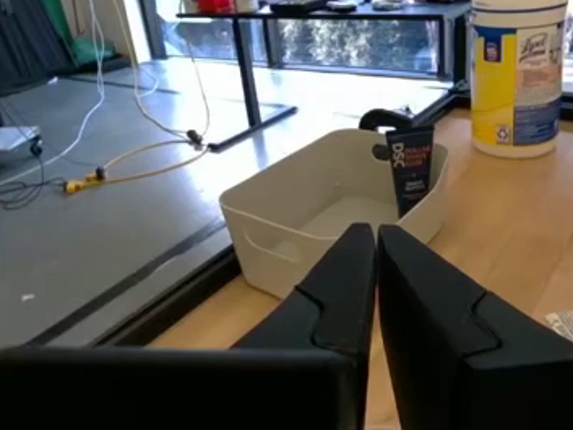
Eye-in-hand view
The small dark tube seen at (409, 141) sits 15.2 in from the gripper's fingertips.
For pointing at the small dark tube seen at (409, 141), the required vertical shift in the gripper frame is down.
